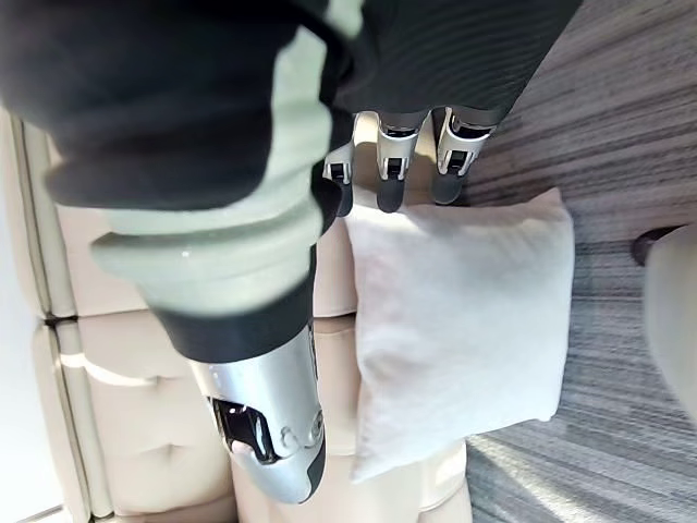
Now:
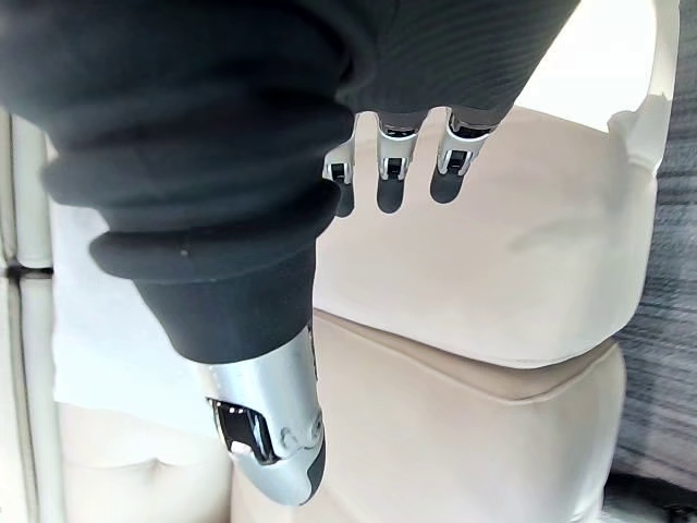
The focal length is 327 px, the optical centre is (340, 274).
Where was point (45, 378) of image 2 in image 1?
[83, 394]
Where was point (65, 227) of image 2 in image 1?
[82, 282]
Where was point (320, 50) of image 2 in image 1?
on the gripper
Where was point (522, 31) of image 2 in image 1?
on the gripper
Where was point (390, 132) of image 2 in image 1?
on the gripper
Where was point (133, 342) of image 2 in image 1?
[143, 359]
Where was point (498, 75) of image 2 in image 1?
on the gripper
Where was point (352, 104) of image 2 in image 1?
on the gripper
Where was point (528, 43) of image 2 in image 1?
on the gripper
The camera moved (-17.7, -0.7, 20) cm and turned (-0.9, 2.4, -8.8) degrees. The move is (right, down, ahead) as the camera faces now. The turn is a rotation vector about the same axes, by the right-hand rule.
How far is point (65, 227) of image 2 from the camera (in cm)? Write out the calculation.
Same point in image 1: (82, 282)
Lens distortion: small
Without the rotation = (82, 282) rotated by (0.9, -2.4, 8.8) degrees = (61, 235)
Disparity in y = 235 - 227 = 8 px, too small to triangulate
Estimated depth ~ 59.4 cm
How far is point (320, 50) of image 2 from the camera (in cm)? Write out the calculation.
Same point in image 1: it moves with the camera, so can't triangulate
Estimated depth ~ 5.2 cm
